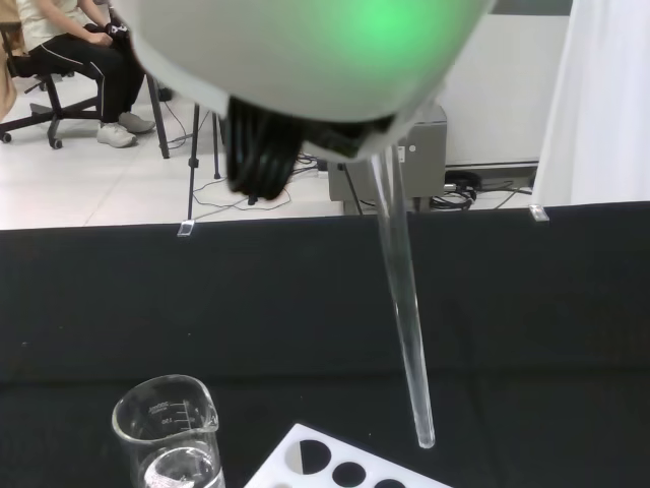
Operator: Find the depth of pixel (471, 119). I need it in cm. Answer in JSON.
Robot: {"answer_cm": 264.2}
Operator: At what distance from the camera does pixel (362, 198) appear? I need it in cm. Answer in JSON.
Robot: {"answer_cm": 241.1}
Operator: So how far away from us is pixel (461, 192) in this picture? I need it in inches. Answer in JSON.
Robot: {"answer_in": 108.8}
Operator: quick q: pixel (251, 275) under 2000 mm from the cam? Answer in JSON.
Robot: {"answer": true}
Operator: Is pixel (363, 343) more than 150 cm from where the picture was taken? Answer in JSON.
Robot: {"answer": false}
